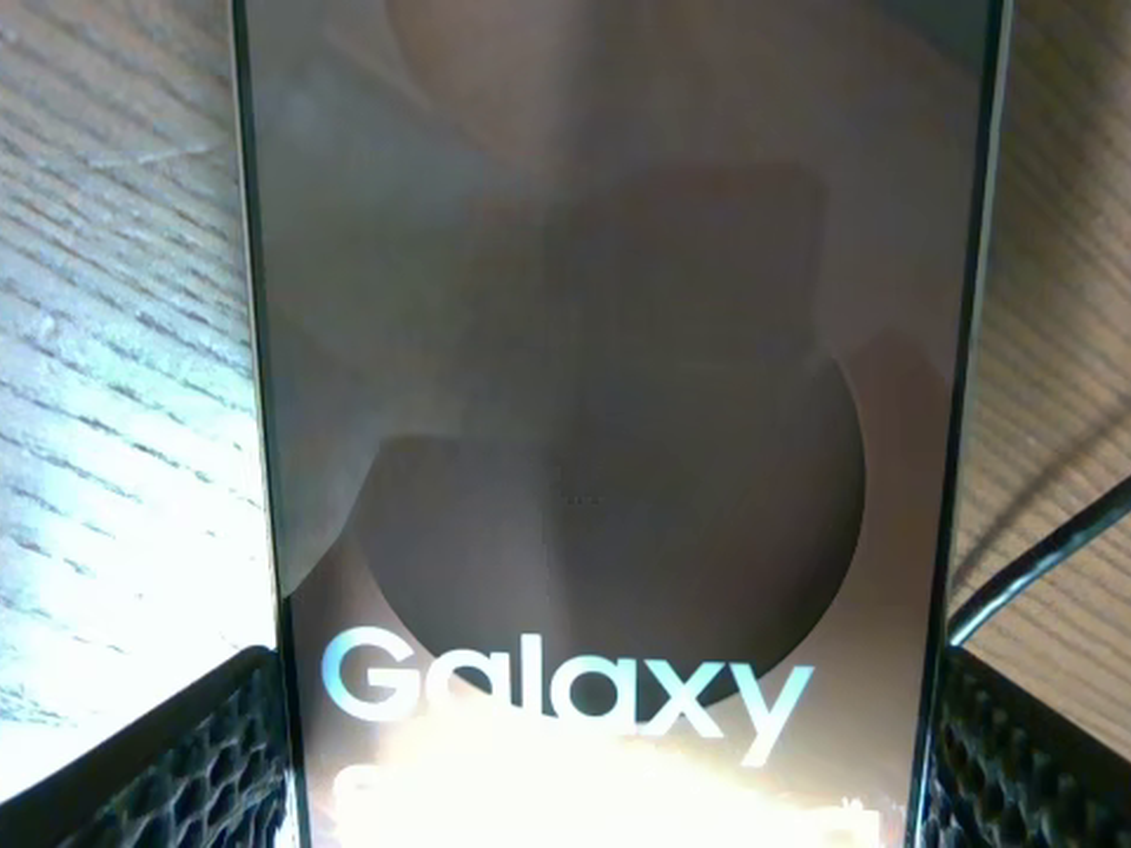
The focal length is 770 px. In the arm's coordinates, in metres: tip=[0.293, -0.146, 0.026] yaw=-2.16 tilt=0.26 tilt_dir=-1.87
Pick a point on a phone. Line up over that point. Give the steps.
Phone: pixel (618, 208)
Where the gripper would land: (603, 695)
Gap right in the image ≈ 0.001 m
Gap up in the image ≈ 0.058 m
Image right, in the arm's axes = (cos(yaw), sin(yaw)) = (cos(-2.16), sin(-2.16)) = (-0.556, -0.831)
Image up, in the arm's axes = (-sin(yaw), cos(yaw)) = (0.831, -0.556)
Move = gap right × image right + gap up × image up = 0.001 × (-0.556, -0.831) + 0.058 × (0.831, -0.556) = (0.048, -0.033) m
Target = tip + move = (0.293, -0.146) + (0.048, -0.033) = (0.341, -0.179) m
Length of the move = √(0.048² + (-0.033)²) = 0.058 m
Lined up before the move (within 0.02 m)? 0.058 ≥ 0.02, so no
